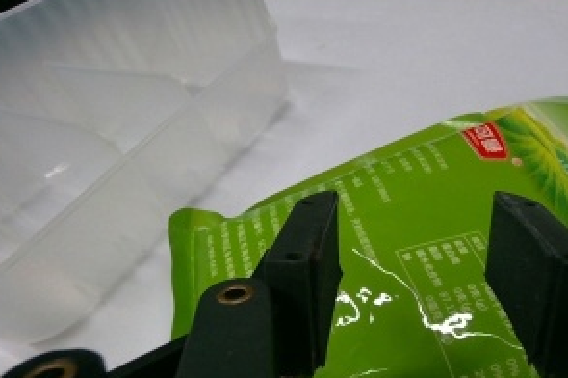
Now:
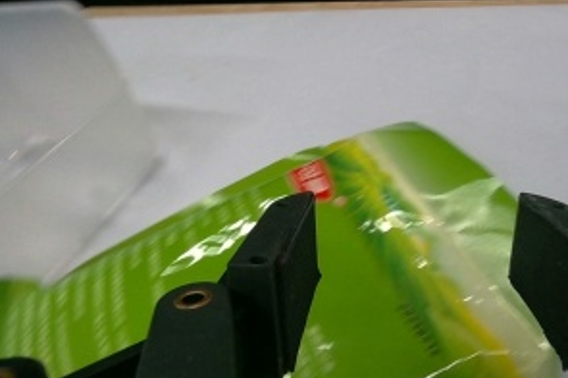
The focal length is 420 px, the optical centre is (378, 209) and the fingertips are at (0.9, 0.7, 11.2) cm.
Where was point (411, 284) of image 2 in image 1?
out of view
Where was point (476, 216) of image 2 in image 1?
out of view
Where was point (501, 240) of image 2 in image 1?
out of view
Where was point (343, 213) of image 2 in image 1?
[522, 172]
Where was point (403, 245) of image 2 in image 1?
out of view
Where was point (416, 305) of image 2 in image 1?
out of view
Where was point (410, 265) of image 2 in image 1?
out of view
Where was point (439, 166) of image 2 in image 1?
out of view
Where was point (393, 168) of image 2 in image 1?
[565, 137]
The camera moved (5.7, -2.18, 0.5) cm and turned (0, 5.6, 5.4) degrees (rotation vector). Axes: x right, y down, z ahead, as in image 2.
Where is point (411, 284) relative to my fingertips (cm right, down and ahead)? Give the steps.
Same point in image 1: out of view, so can't triangulate
Depth: about 15.6 cm
Right of the camera = (x - centre x) * depth / focal length = (411 - 378) * 15.6 / 420 = 1.2 cm
Down from the camera = (y - centre y) * depth / focal length = (284 - 209) * 15.6 / 420 = 2.8 cm
Offset = (right, down, depth) - fingertips = (1.2, 2.8, 15.6) - (0.9, 0.7, 11.2) = (0.3, 2.1, 4.4) cm
Between the fingers? no
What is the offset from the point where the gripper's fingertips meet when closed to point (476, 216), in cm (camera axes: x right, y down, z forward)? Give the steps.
Same point in image 1: out of view, so can't triangulate
Depth: about 17.6 cm
Right of the camera = (x - centre x) * depth / focal length = (476 - 378) * 17.6 / 420 = 4.1 cm
Down from the camera = (y - centre y) * depth / focal length = (216 - 209) * 17.6 / 420 = 0.3 cm
Offset = (right, down, depth) - fingertips = (4.1, 0.3, 17.6) - (0.9, 0.7, 11.2) = (3.2, -0.4, 6.4) cm
Between the fingers? no
